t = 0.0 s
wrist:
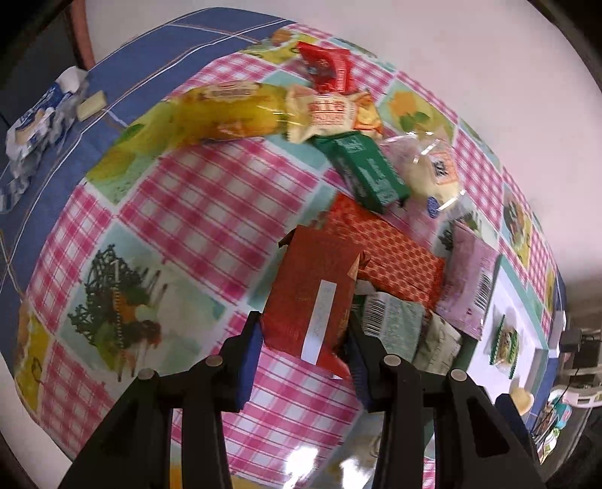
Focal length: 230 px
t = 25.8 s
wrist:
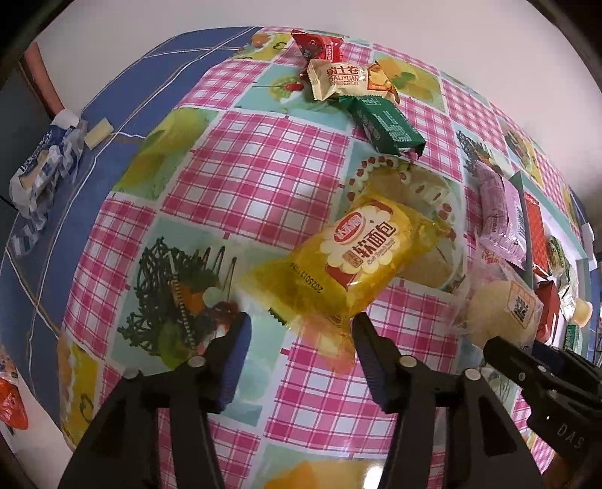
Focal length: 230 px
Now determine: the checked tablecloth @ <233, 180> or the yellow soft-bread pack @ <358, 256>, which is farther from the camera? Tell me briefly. The checked tablecloth, it's more distant.
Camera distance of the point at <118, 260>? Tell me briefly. About 5.3 inches from the camera.
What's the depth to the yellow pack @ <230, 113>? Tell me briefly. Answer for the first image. 5.4 inches.
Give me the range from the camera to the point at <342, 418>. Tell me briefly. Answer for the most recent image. The point at <342, 418> sits about 4.7 inches away.
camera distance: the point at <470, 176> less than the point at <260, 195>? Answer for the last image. no
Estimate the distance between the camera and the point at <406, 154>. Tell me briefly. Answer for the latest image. That's 7.3 inches.
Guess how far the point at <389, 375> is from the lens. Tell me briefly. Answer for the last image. Depth: 2.7 inches.
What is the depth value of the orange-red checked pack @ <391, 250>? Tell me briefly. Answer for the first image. Somewhere near 7.0 inches.
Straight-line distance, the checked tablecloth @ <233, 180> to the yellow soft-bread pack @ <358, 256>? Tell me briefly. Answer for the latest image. About 4.4 inches.
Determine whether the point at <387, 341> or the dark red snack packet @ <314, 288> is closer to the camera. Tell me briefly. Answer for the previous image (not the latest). The nearer one is the dark red snack packet @ <314, 288>.
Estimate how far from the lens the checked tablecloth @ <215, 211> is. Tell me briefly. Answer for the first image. The camera is 6.3 inches from the checked tablecloth @ <215, 211>.
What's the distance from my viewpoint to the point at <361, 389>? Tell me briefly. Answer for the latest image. 5.0 inches or so.
